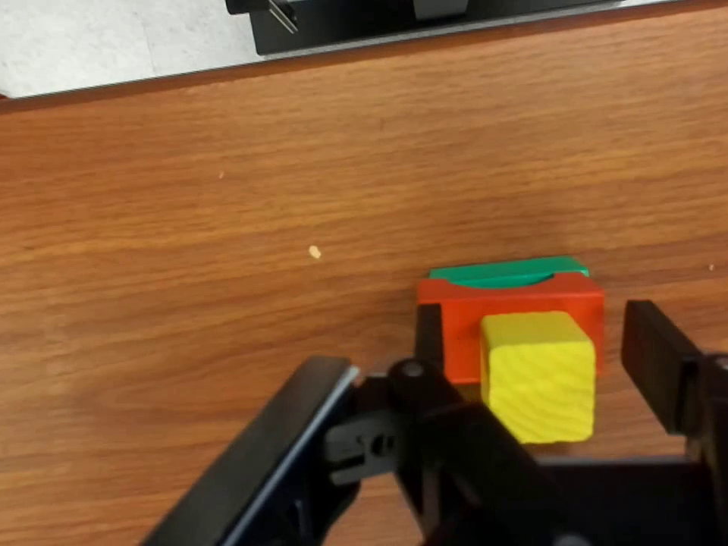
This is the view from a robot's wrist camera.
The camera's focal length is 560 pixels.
the orange block seen at (569, 293) / the yellow block seen at (535, 346) distance: 3.2 cm.
the yellow block seen at (535, 346) depth: 15.3 cm.
the yellow block seen at (535, 346) grasp width: 3.2 cm.
